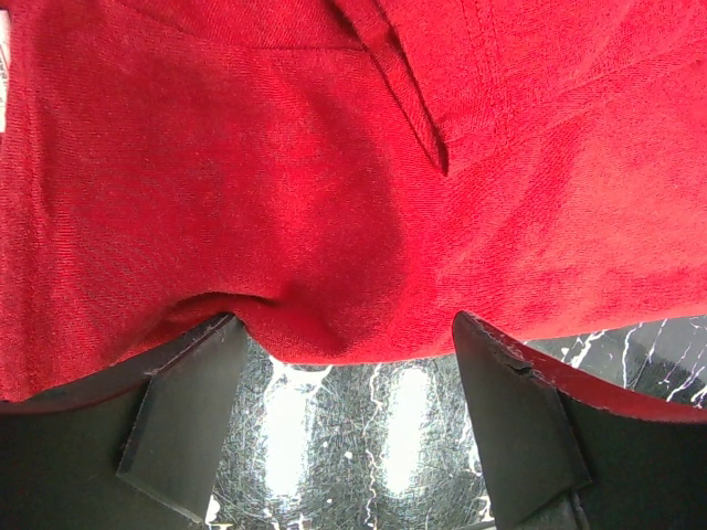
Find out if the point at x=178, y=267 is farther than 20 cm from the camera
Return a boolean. False
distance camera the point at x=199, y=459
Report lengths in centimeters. Around 10.4 cm.
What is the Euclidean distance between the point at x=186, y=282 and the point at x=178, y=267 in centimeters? About 0.5 cm, straight-line.
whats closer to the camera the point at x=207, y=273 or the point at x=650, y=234 The point at x=207, y=273, by the look of it.
